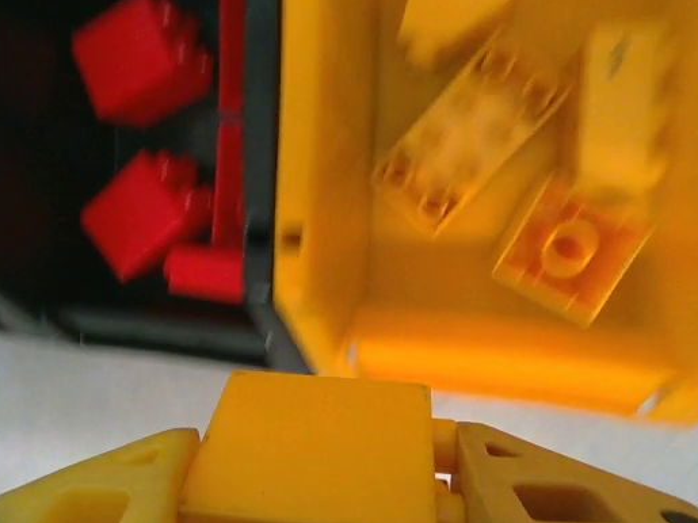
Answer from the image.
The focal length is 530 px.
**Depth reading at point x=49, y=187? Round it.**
Around 20 centimetres.

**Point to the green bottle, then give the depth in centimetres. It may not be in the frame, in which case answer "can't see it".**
can't see it

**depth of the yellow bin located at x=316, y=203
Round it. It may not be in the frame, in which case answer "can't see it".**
Around 14 centimetres.

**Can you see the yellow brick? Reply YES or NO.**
YES.

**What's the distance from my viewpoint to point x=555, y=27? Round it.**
Around 19 centimetres.

